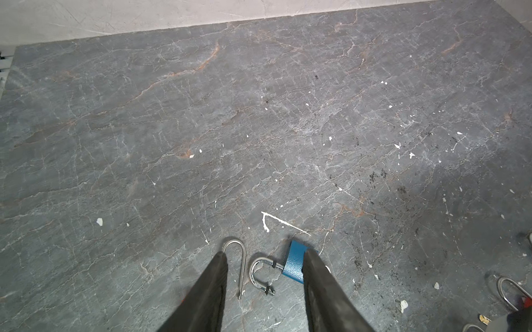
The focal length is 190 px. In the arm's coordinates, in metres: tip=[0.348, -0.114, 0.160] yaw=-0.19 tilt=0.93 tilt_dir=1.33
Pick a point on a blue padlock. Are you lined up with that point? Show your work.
Blue padlock: pixel (292, 269)
Going straight down, the gripper lands at: (256, 260)
Error right in the picture ≈ 0.041 m
Error up in the picture ≈ -0.008 m
Picture right, in the arm's axes = (cos(yaw), sin(yaw)) = (cos(-0.19), sin(-0.19)) = (0.982, -0.189)
Picture up, in the arm's axes = (-sin(yaw), cos(yaw)) = (0.189, 0.982)
Move = error right * picture right + error up * picture up = 0.041 * (0.982, -0.189) + (-0.008) * (0.189, 0.982) = (0.039, -0.016) m
Target = tip + move = (0.348, -0.114) + (0.039, -0.016) = (0.387, -0.130) m
Distance to move = sqrt(0.039^2 + (-0.016)^2) = 0.042 m
Lined up (within 0.02 m)? 0.042 >= 0.02, so no
